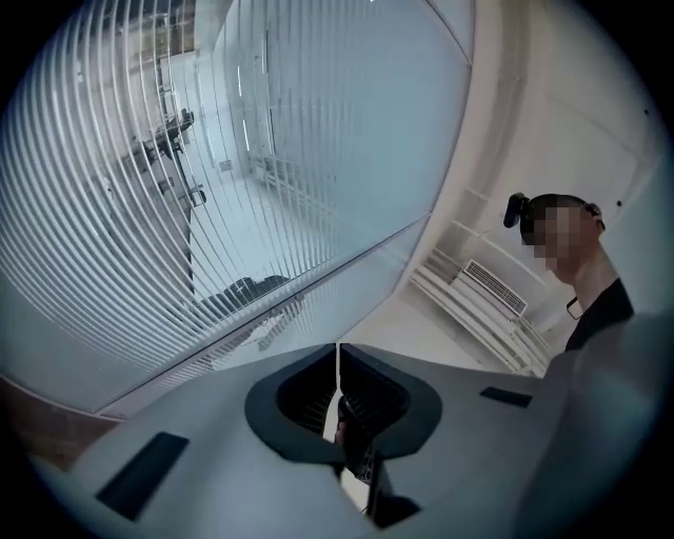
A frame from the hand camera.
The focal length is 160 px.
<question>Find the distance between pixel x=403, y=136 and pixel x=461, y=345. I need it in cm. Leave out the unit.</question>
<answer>220.5</answer>
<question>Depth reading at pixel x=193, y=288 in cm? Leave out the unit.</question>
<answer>26.8</answer>
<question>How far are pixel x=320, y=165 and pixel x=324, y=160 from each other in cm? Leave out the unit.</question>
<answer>1.5</answer>
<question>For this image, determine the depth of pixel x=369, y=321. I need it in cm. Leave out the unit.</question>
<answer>163.7</answer>
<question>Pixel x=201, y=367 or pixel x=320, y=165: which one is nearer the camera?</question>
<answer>pixel x=320, y=165</answer>
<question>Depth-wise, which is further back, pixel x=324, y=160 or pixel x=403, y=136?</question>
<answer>pixel x=403, y=136</answer>
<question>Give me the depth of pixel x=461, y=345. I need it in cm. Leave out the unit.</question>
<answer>153.5</answer>
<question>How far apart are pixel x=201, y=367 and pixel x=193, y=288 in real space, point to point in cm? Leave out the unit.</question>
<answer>34.9</answer>
